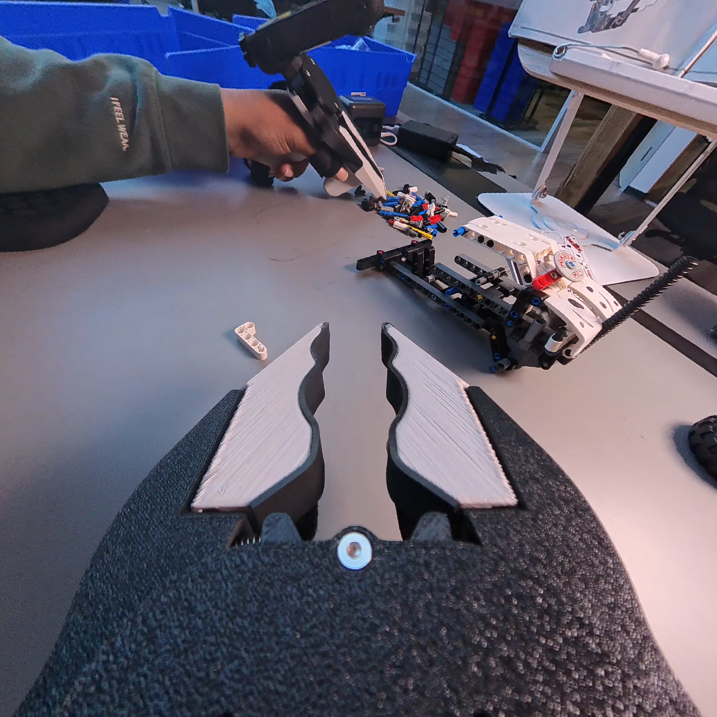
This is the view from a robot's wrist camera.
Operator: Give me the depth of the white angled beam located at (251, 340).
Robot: 21.5 centimetres
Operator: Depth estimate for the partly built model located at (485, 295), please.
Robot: 22.8 centimetres
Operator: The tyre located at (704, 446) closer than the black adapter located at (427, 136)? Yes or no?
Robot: yes
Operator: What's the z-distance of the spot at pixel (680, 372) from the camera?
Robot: 27.7 centimetres
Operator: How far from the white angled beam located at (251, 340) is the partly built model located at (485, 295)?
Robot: 17.7 centimetres
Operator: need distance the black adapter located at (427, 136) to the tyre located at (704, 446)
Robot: 56.7 centimetres
